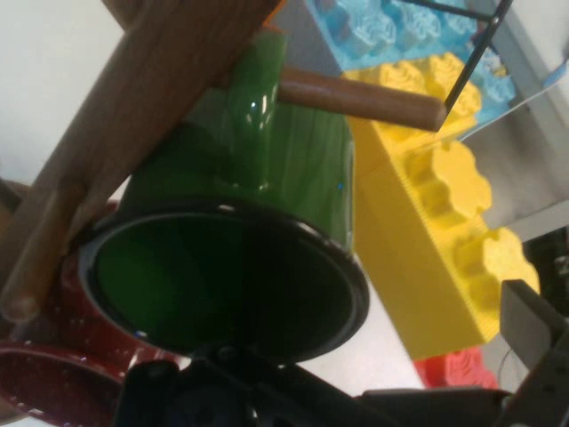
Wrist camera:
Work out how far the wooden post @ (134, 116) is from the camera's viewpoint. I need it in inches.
6.2
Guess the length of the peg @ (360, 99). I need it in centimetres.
4.6
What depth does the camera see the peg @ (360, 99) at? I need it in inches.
5.7
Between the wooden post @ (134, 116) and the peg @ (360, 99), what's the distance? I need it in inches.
2.6
